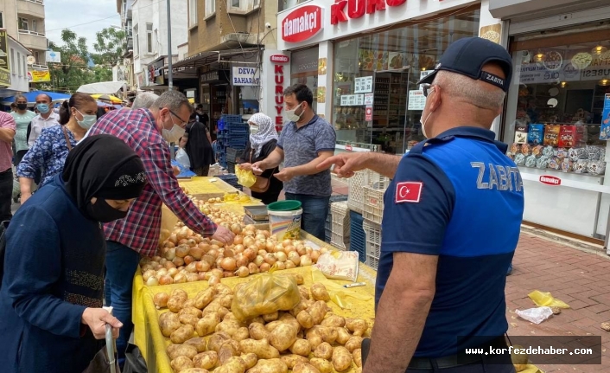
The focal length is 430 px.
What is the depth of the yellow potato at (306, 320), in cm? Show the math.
Opposite edges: (300, 311), (311, 327)
Physical size ≈ 10.8 cm
Size in pixels = √((311 − 300)² + (327 − 311)²) = 19 px
Distance from the camera = focal length × physical size / size in pixels = 430 × 10.8 / 19 = 244.4 cm
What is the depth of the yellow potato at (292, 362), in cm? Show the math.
Opposite edges: (287, 366), (306, 357)
Physical size ≈ 10.4 cm
Size in pixels = √((306 − 287)² + (366 − 357)²) = 21 px
Distance from the camera = focal length × physical size / size in pixels = 430 × 10.4 / 21 = 213.0 cm
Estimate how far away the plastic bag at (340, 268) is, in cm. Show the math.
Opposite edges: (315, 265), (358, 265)
Physical size ≈ 31.1 cm
Size in pixels = 358 − 315 = 43 px
Distance from the camera = focal length × physical size / size in pixels = 430 × 31.1 / 43 = 311.0 cm
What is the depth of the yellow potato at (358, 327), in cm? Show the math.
Opposite edges: (345, 326), (369, 326)
Physical size ≈ 13.1 cm
Size in pixels = 369 − 345 = 24 px
Distance from the camera = focal length × physical size / size in pixels = 430 × 13.1 / 24 = 234.7 cm
